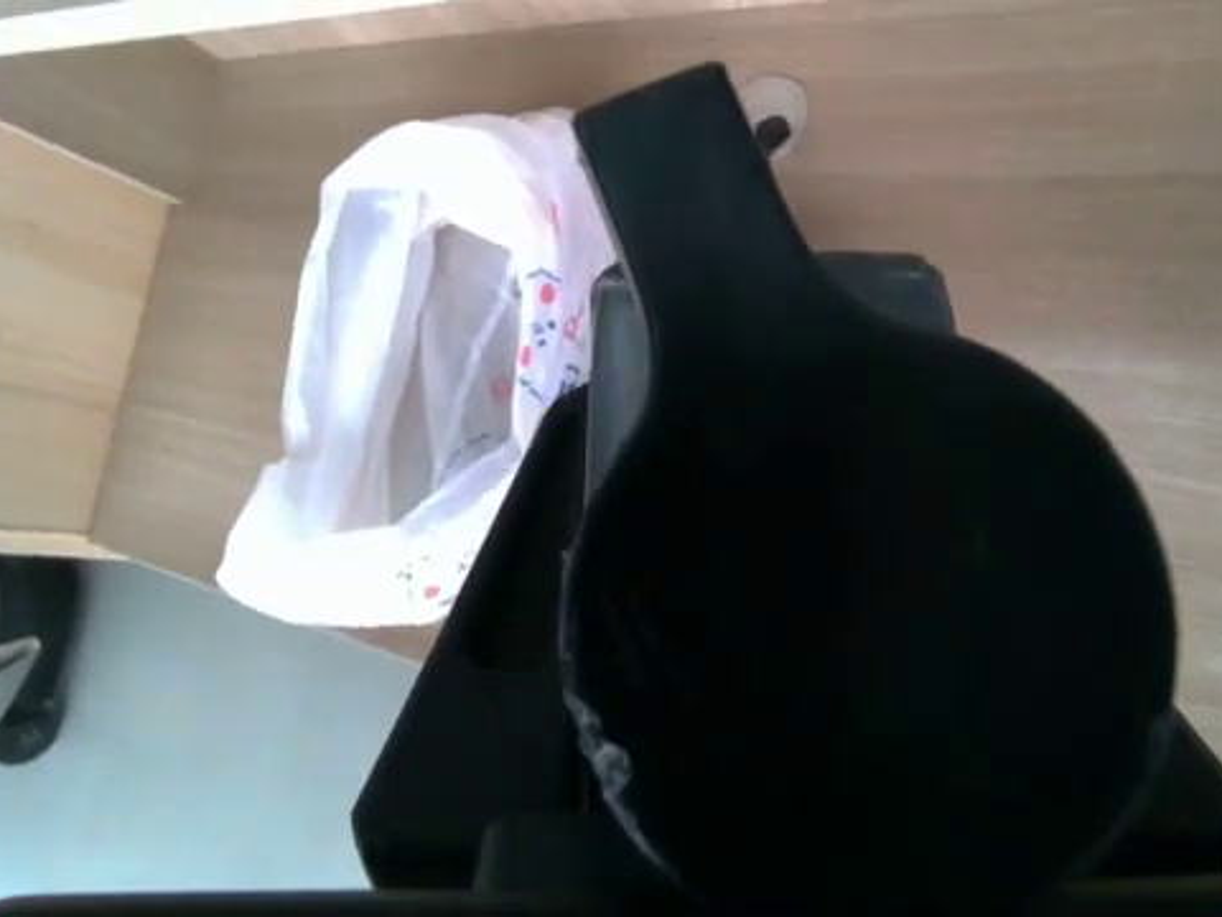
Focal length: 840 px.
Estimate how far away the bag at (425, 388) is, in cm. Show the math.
Actual size ≈ 32.4 cm
Opposite edges: (361, 624), (499, 118)
Size in pixels = √((499 - 361)² + (624 - 118)²) = 524 px
Distance = focal length × actual size / size in pixels = 840 × 32.4 / 524 = 51.9 cm
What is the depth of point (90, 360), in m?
0.730
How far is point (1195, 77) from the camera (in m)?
0.428
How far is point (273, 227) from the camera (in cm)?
72.3
